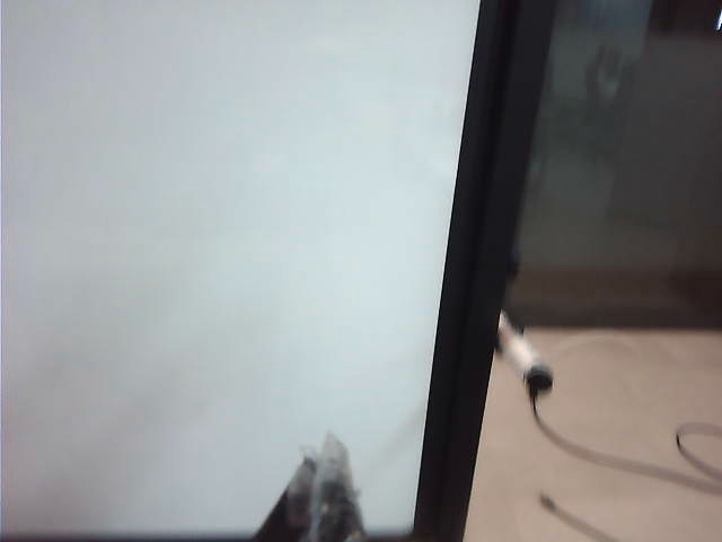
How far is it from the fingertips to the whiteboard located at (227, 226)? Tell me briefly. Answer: 229 mm.
